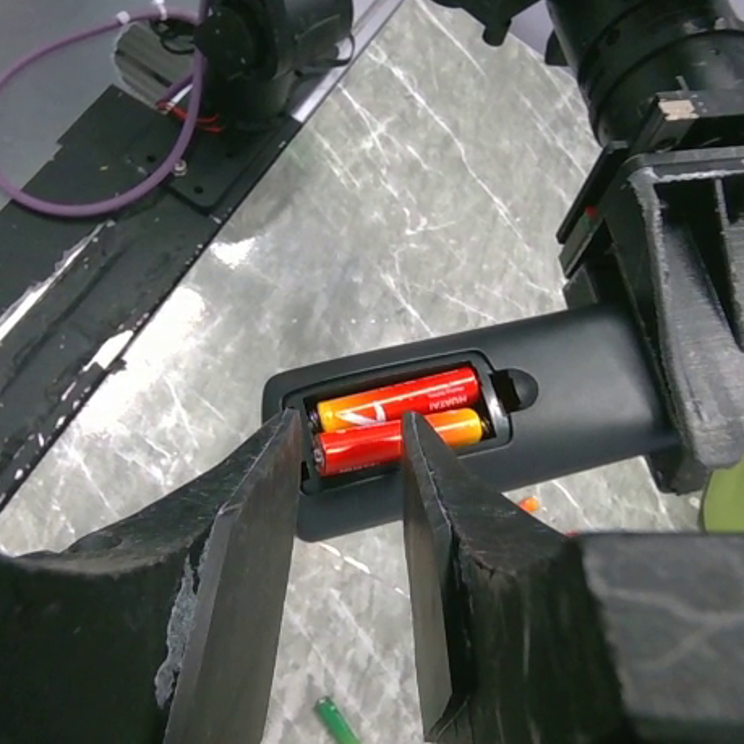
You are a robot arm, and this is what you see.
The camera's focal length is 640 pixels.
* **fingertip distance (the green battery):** 30.9 cm
